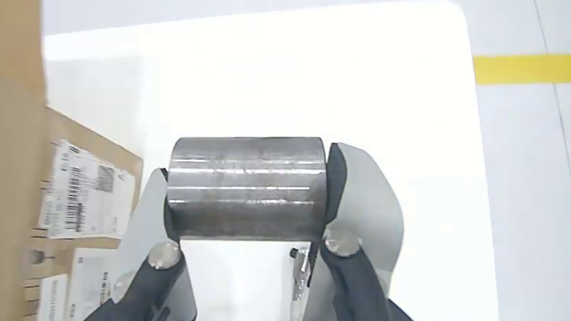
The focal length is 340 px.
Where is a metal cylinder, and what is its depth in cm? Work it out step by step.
Position in the image: (227, 187)
Edges: (246, 137), (246, 239)
Span in pixels = 239 - 137 = 102 px
Real span ≈ 3.6 cm
Distance = focal length * real span / span in pixels = 340 * 3.6 / 102 = 12.0 cm
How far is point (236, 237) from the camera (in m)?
0.121
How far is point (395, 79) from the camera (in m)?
0.381
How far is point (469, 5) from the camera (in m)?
1.041
